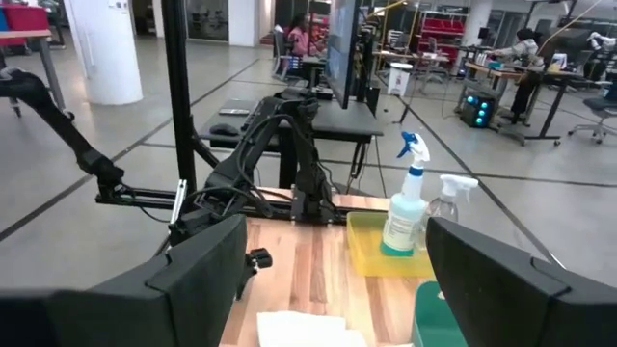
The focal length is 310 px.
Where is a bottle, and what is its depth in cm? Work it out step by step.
Pixel: (442, 207)
Endpoints: (428, 206), (457, 218)
Apparent span = sqrt((457 - 428)^2 + (218 - 206)^2) = 31 px
Real span: about 7.1 cm
Depth = focal length * real span / apparent span = 310 * 7.1 / 31 = 71.0 cm
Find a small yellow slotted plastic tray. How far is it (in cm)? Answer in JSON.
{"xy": [373, 264], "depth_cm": 74.3}
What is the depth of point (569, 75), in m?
4.260
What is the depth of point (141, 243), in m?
1.943
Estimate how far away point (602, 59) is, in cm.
461.1
